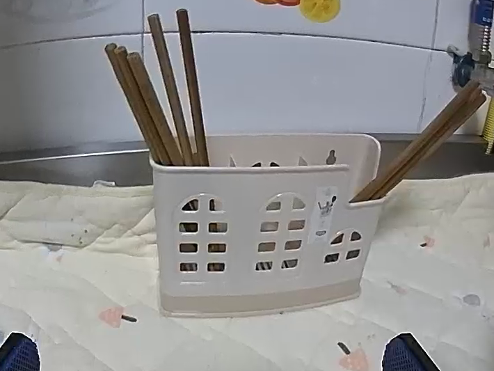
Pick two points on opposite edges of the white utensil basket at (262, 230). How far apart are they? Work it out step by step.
True span ~ 15.3 cm
Edges: (265, 135), (274, 311)
Apparent span = sqrt((274 - 265)**2 + (311 - 135)**2) = 176 px
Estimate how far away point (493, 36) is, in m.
0.430
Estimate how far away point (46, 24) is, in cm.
34.5
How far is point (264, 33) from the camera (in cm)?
39.2
